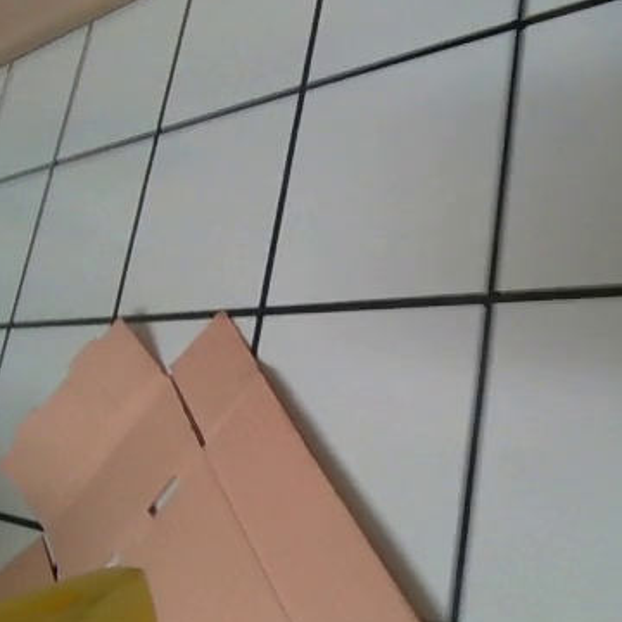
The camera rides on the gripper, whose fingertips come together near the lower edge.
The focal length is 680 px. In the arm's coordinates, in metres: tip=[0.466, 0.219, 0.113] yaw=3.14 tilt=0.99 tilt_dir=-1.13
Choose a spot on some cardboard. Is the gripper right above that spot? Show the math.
Cardboard: at (182, 477)
Spot straight below the gripper: (617, 608)
Gap right in the image ≈ -0.164 m
Gap up in the image ≈ 0.054 m
Image right, in the arm's axes = (cos(yaw), sin(yaw)) = (cos(3.14), sin(3.14)) = (-1.000, 0.002)
Image up, in the arm's axes = (-sin(yaw), cos(yaw)) = (-0.002, -1.000)
Move = gap right · image right + gap up · image up = -0.164 · (-1.000, 0.002) + 0.054 · (-0.002, -1.000) = (0.164, -0.054) m
New position = tip + move = (0.466, 0.219) + (0.164, -0.054) = (0.630, 0.165) m
Length of the move = √(0.164² + (-0.054)²) = 0.173 m
Lined up (within 0.02 m)? 0.173 ≥ 0.02, so no
